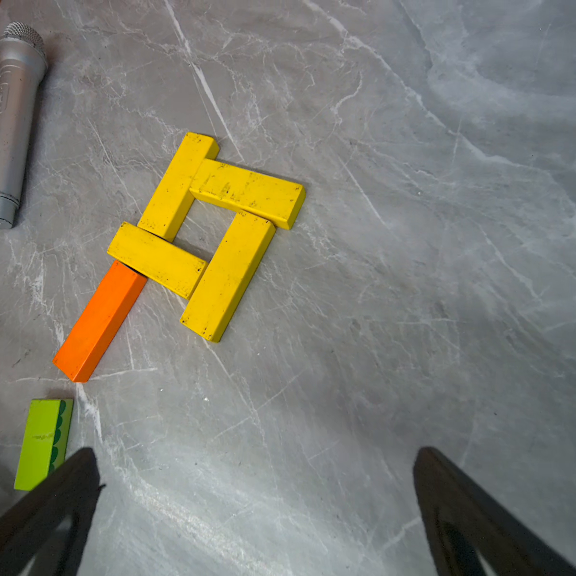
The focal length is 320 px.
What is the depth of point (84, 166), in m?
0.334
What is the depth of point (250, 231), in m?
0.237
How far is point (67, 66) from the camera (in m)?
0.398
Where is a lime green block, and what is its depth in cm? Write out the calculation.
Location: (49, 413)
Endpoints: (23, 440), (66, 448)
Apparent size = √((66 − 23)² + (448 − 440)²) = 44 px
True size ≈ 3.3 cm
Depth = focal length × true size ÷ apparent size = 320 × 3.3 ÷ 44 = 24.0 cm
